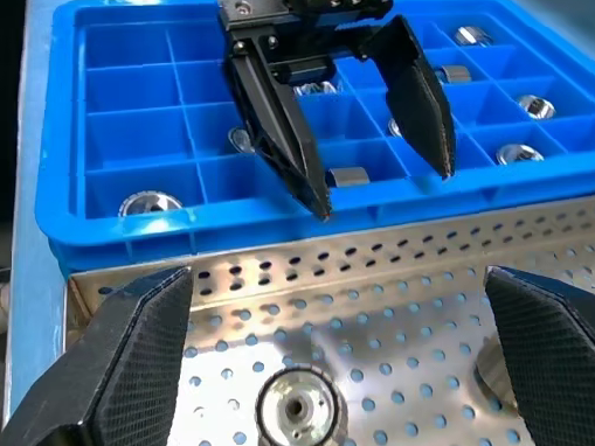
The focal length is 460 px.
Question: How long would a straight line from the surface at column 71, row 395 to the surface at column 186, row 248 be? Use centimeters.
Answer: The straight-line distance between the surface at column 71, row 395 and the surface at column 186, row 248 is 14.3 cm.

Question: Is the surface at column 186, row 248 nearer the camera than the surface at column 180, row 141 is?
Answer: yes

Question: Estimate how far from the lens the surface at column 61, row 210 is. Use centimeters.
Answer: Looking through the camera, the surface at column 61, row 210 is about 19.2 cm away.

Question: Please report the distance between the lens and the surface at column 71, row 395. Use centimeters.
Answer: Relative to the camera, the surface at column 71, row 395 sits at a depth of 5.9 cm.

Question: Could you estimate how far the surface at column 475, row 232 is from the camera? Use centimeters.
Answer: The range from the camera to the surface at column 475, row 232 is 25.8 cm.

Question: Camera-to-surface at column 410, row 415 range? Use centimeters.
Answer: Seen from the camera, the surface at column 410, row 415 lies at a depth of 20.7 cm.

